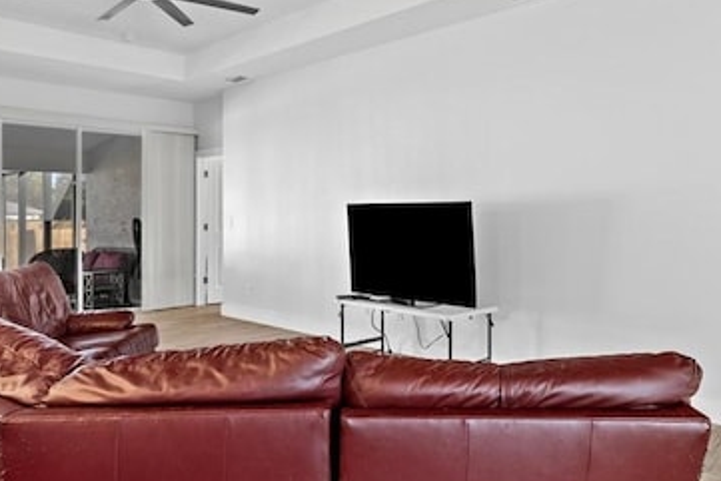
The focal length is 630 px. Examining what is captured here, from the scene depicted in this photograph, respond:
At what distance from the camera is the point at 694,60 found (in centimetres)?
365

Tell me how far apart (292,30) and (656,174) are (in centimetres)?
322

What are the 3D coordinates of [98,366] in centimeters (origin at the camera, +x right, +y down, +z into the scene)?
(-62, 30, 149)

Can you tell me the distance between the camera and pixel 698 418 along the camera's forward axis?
4.50 feet

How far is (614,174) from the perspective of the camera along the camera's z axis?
158 inches

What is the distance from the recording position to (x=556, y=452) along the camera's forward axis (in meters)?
1.35

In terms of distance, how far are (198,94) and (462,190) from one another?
161 inches

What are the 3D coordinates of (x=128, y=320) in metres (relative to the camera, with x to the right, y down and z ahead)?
(-1.43, 0.49, 3.85)

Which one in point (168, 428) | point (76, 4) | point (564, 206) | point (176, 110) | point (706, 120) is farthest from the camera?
point (176, 110)

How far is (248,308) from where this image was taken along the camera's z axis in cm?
704

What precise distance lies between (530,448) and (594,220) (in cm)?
305

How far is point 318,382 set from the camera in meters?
1.43

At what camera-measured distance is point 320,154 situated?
6.08 m

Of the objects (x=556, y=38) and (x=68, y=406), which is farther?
(x=556, y=38)

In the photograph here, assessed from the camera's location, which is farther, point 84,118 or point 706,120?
point 84,118

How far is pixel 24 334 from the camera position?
1747 millimetres

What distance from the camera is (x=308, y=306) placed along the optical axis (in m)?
6.28

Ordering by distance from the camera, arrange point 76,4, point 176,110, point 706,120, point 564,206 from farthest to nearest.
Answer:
point 176,110 > point 76,4 > point 564,206 > point 706,120

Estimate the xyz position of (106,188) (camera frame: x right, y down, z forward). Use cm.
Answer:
(-300, -62, 735)

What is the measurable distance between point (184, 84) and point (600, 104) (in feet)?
15.1

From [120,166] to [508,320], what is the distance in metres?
5.12

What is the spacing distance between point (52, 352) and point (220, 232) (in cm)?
654

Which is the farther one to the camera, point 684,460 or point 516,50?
point 516,50
